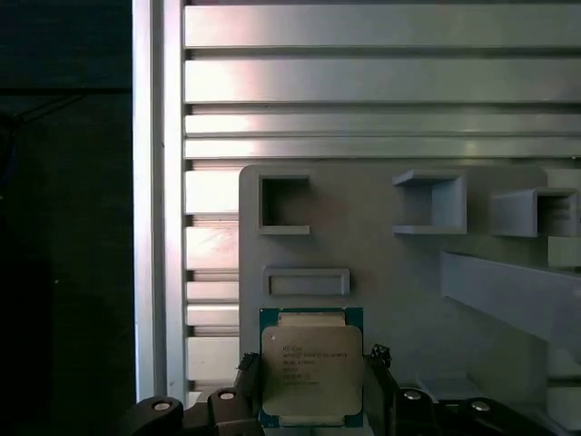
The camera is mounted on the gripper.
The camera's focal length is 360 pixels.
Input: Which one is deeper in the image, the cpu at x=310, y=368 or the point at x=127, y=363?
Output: point at x=127, y=363
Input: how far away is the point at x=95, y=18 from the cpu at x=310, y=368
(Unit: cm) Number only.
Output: 132.0
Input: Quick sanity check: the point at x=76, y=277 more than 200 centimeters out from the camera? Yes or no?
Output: No
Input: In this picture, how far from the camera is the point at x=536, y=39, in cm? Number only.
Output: 25.5
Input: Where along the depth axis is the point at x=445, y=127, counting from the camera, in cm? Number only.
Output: 25.8
